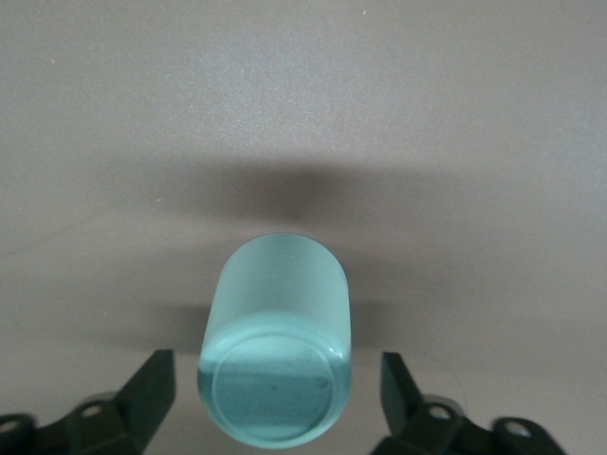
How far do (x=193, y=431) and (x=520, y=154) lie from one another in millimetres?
257

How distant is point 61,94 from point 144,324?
0.432ft

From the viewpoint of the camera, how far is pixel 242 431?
137 mm

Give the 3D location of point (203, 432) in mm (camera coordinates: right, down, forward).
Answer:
(-65, 130, 232)

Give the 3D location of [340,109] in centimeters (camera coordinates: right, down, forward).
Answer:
(1.8, -6.2, 19.1)

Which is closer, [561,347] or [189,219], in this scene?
[189,219]

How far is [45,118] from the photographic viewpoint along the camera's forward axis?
18.7 cm

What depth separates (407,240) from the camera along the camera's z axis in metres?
0.21

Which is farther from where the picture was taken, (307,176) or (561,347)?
(561,347)

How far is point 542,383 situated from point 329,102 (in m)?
0.22

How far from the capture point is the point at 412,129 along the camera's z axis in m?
0.19

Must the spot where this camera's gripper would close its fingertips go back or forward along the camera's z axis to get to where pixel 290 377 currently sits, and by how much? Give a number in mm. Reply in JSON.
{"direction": "back", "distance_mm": 31}

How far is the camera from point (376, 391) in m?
0.23

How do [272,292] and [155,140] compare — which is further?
[155,140]

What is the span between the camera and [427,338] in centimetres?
22.3

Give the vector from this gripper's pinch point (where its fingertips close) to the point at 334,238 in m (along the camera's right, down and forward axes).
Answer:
(0.027, -0.054, 0.043)

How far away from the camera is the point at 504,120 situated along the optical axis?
0.20 m

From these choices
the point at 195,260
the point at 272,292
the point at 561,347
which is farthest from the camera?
the point at 561,347

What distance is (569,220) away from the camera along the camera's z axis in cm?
20.9

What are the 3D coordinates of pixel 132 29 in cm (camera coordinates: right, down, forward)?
(-8.6, -9.8, 17.9)

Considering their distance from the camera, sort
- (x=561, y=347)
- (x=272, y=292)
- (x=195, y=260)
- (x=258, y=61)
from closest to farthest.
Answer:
(x=272, y=292)
(x=258, y=61)
(x=195, y=260)
(x=561, y=347)

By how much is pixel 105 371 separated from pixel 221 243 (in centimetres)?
10.9

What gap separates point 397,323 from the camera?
22.0cm

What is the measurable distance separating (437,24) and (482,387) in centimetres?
21.5

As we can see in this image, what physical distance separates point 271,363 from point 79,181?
146mm

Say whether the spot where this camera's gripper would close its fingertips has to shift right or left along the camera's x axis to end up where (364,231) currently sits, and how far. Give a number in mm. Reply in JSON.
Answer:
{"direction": "right", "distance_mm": 44}

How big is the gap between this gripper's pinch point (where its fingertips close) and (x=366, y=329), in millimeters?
74
